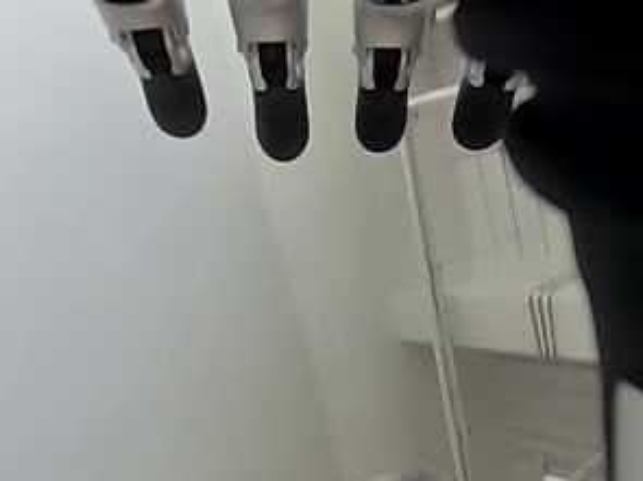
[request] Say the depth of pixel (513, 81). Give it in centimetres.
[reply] Around 13.5 cm.
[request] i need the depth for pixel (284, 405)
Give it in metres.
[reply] 1.138 m from the camera.
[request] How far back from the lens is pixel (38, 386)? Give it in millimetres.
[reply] The depth is 951 mm.
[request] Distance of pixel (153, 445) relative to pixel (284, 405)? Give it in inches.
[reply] approx 8.7 in
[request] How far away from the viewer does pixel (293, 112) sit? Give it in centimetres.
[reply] About 18.6 cm.
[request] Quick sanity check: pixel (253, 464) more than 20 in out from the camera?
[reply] Yes.
